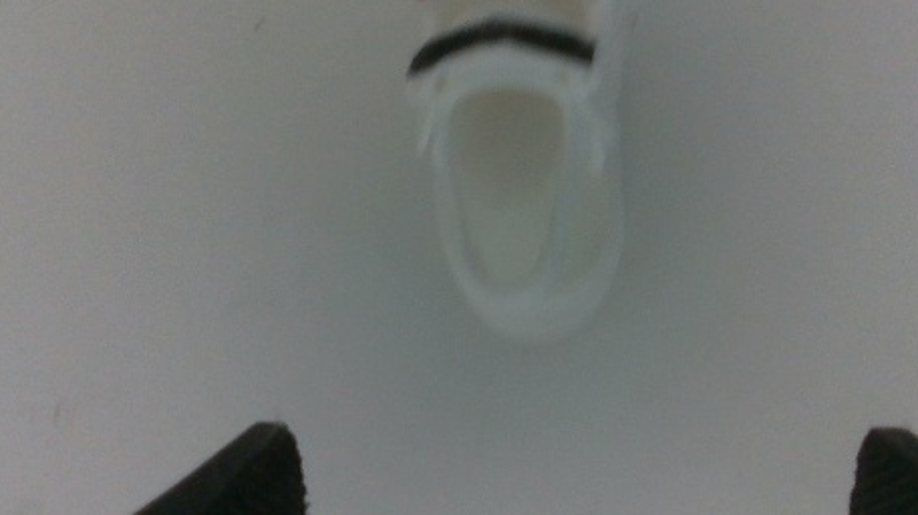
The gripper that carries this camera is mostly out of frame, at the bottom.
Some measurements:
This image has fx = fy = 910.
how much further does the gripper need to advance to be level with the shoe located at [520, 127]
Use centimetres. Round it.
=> Approximately 14 centimeters.
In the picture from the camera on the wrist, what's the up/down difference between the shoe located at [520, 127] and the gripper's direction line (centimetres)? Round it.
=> Up by 2 centimeters.
